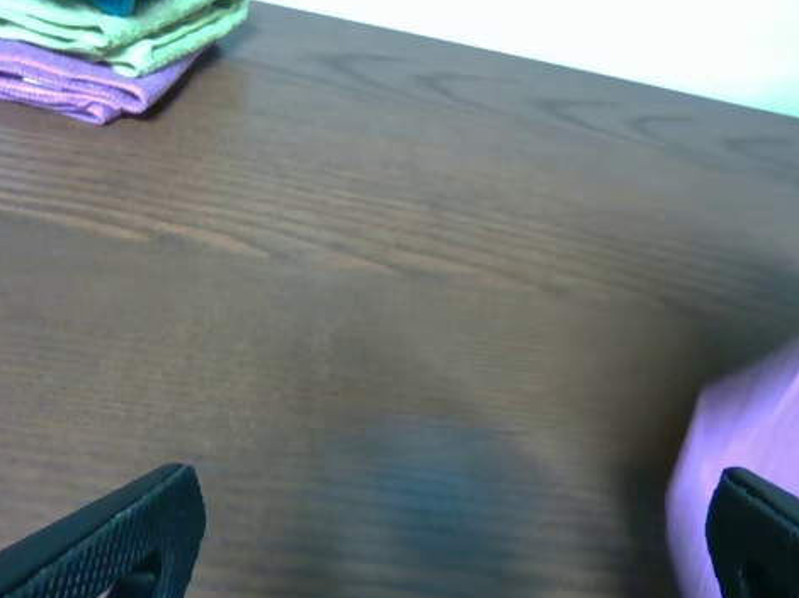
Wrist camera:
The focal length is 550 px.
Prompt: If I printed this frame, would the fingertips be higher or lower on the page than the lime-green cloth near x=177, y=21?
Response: lower

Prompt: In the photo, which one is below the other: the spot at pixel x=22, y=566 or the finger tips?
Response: the spot at pixel x=22, y=566

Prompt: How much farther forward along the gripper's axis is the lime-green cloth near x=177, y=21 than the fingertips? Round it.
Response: about 36 centimeters

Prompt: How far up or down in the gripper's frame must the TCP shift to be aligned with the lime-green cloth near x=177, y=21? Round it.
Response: 8 centimeters up

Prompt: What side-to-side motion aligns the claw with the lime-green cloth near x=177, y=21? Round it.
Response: 19 centimeters left

